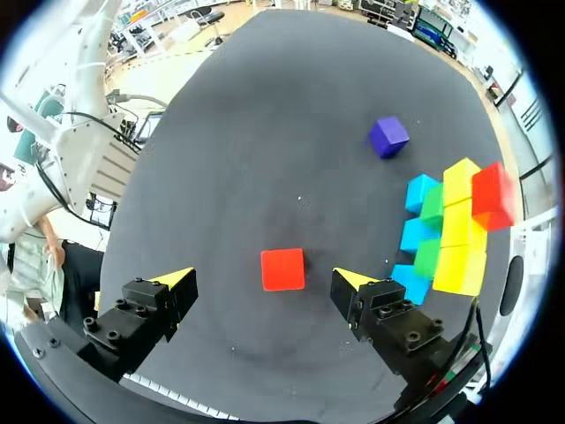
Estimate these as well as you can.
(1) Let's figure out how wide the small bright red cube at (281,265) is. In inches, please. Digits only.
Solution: 1.2
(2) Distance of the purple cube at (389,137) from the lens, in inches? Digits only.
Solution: 5.6
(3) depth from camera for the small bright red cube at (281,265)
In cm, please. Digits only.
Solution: 12.7
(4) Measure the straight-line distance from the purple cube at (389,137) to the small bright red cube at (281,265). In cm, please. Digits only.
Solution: 15.2
